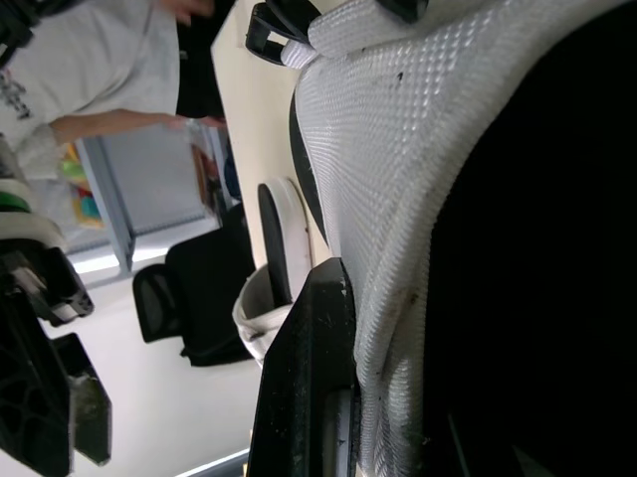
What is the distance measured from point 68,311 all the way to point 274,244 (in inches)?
7.97

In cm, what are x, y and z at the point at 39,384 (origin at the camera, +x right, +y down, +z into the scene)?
(-10.1, 5.2, 14.0)

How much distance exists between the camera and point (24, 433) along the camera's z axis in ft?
0.438

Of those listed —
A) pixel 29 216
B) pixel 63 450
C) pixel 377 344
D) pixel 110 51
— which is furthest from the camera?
pixel 110 51

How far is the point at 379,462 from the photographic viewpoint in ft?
0.202

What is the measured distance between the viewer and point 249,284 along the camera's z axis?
1.351ft

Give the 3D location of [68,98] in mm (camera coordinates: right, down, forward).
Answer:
(-545, -305, 839)

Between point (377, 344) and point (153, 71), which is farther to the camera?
point (153, 71)

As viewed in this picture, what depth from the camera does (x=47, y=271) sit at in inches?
7.63

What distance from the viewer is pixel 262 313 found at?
40.4 cm

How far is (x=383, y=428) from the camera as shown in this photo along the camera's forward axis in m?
0.058

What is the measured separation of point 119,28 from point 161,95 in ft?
0.504

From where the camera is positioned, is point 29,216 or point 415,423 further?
point 29,216

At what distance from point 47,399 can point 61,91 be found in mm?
905

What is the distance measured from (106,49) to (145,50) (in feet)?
0.254

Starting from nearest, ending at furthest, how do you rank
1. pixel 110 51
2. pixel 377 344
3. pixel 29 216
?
pixel 377 344
pixel 29 216
pixel 110 51

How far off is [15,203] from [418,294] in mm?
236

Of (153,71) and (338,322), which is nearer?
(338,322)

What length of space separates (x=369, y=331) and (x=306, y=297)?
0.018 m

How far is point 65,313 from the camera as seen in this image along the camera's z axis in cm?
18.6

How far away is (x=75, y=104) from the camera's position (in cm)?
85.4

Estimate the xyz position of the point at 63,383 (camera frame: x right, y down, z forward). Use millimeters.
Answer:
(-96, 54, 145)

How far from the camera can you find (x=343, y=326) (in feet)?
0.215
